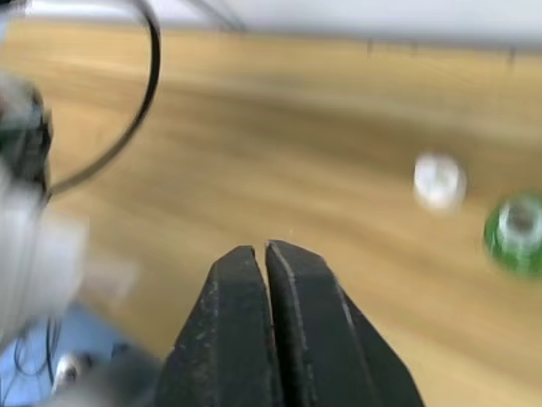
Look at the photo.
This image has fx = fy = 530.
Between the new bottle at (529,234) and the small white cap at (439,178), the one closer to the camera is the new bottle.
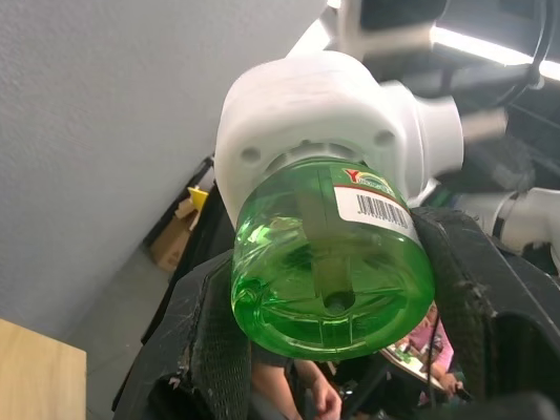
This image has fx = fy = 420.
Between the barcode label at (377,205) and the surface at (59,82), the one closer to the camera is the barcode label at (377,205).
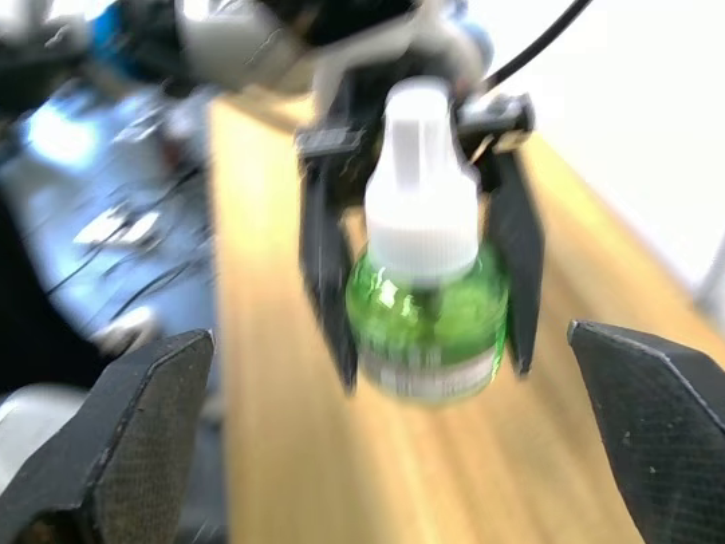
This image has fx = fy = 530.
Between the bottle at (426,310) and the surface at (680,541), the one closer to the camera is the surface at (680,541).
